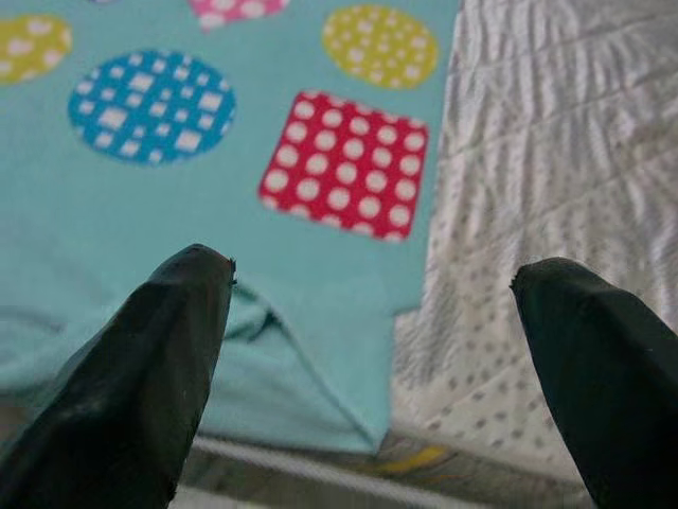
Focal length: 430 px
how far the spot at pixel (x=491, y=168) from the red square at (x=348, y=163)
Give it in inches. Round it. 6 in.
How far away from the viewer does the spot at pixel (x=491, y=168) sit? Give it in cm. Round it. 43 cm.
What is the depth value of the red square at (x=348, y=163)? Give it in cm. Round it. 39 cm.
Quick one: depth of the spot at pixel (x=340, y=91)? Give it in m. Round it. 0.43 m.
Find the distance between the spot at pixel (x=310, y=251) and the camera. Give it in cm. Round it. 34 cm.
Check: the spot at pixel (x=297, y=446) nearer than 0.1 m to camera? No.
